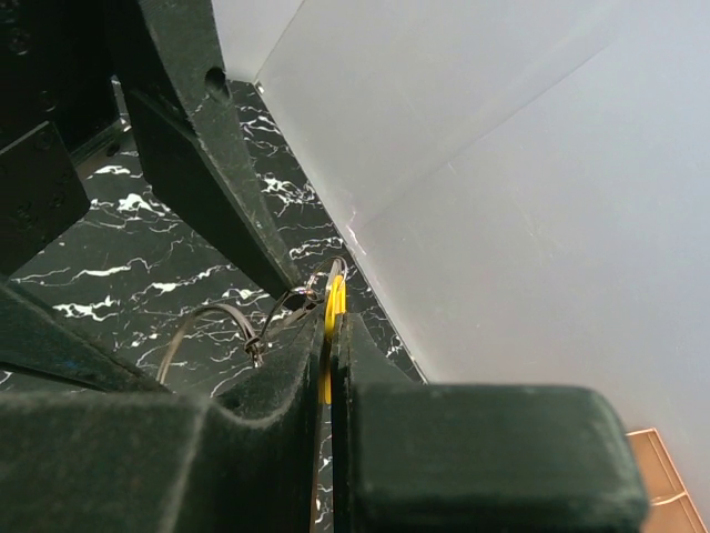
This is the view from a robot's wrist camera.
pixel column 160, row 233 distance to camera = 57.0 centimeters.
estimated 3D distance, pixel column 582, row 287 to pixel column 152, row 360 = 57.7 centimeters.
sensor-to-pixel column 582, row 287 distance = 62.5 centimeters.
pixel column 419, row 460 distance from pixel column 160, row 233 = 59.8 centimeters.
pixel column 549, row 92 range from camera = 60.3 centimeters.
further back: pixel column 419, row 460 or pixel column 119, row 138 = Pixel column 119, row 138.
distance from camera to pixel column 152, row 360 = 48.4 centimeters.
